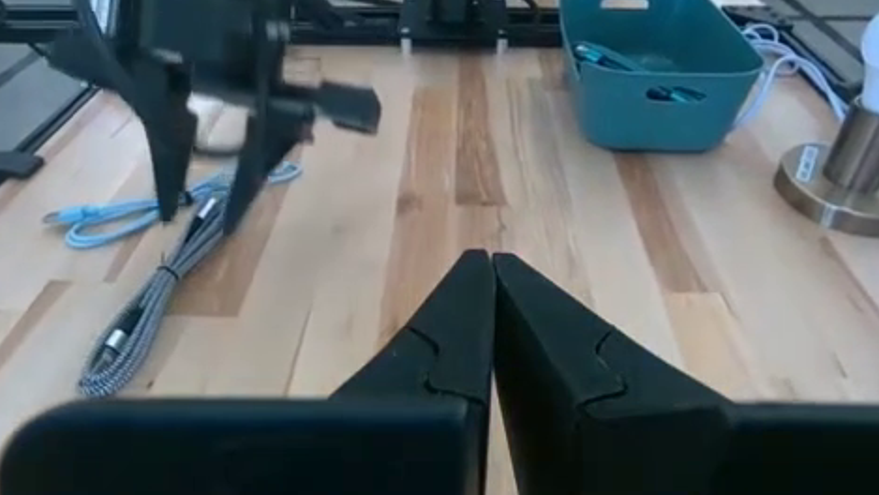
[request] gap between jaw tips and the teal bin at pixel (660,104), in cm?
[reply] Around 41.1 centimeters, I'd say.
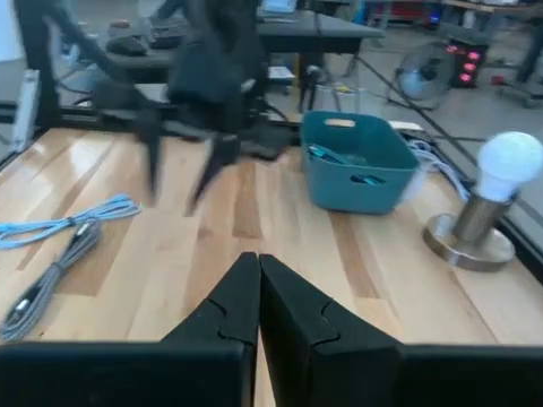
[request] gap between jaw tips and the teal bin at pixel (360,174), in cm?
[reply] Around 40.5 centimeters, I'd say.
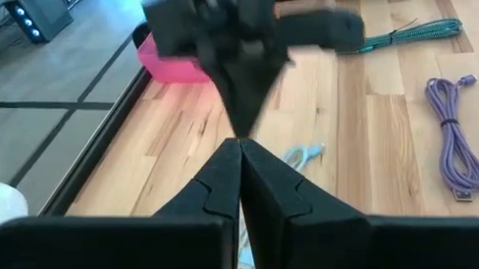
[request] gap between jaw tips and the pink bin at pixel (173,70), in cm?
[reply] Around 44.1 centimeters, I'd say.
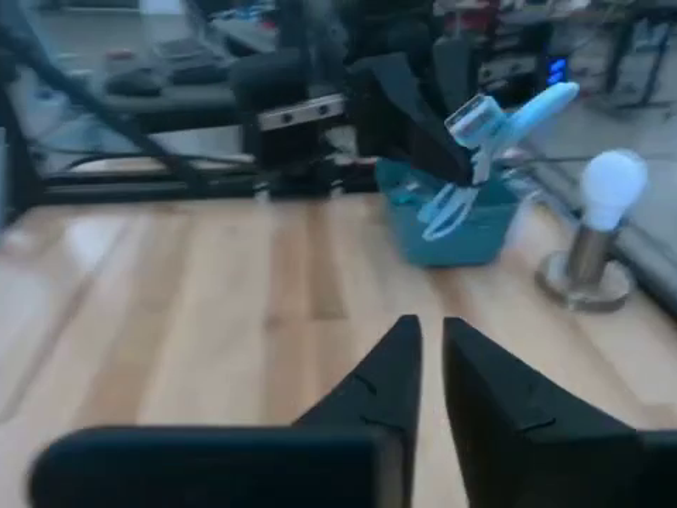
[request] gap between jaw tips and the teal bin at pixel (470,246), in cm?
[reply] Around 41.4 centimeters, I'd say.
